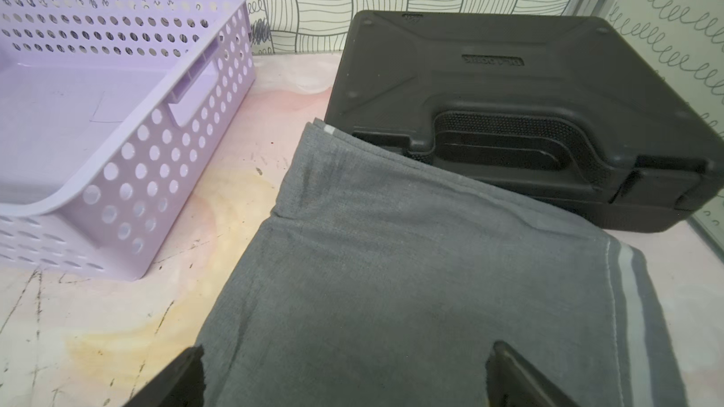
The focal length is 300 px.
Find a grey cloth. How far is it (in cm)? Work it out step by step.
Pixel: (380, 274)
Edge pixels: (222, 290), (654, 290)
Size in pixels = 654 - 222 = 432 px
Real size ≈ 25.8 cm
Distance = focal length · real size / size in pixels = 300 · 25.8 / 432 = 17.9 cm
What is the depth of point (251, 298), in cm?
17.2
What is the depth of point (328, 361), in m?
0.16
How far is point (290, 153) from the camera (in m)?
0.27
